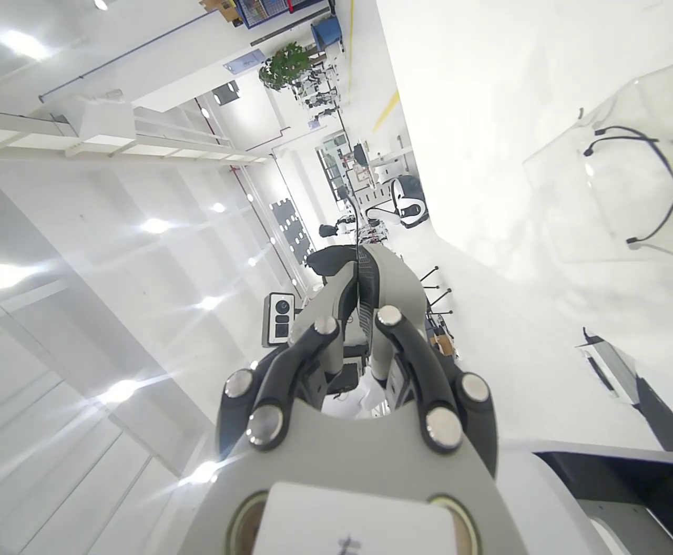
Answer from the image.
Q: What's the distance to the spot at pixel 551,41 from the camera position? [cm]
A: The camera is 18.0cm from the spot at pixel 551,41.
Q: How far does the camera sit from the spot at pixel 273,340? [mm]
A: 284mm from the camera.
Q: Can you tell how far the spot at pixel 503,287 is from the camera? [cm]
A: Somewhere near 182.2cm.
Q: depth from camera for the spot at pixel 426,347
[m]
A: About 0.076m from the camera.
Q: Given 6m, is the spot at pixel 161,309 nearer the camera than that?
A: Yes.
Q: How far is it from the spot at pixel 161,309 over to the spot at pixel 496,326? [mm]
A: My estimate is 5284mm.
